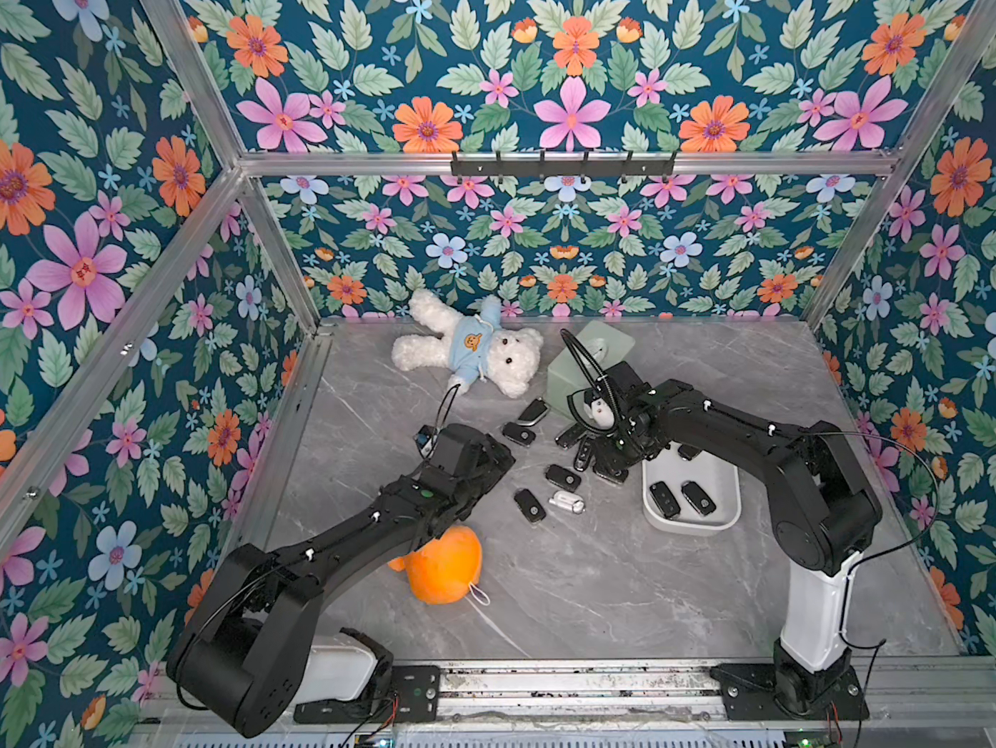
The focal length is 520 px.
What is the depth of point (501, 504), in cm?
94.6
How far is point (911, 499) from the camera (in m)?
0.952
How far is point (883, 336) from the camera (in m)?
1.023
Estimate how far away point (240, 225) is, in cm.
99.5
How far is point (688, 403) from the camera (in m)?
0.677
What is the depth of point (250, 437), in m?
1.038
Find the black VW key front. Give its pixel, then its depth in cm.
(532, 511), 91.9 cm
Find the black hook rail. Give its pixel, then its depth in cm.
(587, 168), 93.4 cm
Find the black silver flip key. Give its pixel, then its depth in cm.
(537, 410), 104.7 cm
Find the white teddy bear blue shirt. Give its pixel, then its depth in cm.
(479, 348), 106.7 cm
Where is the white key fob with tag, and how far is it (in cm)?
(575, 503), 93.1 cm
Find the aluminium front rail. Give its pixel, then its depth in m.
(589, 693), 0.762 m
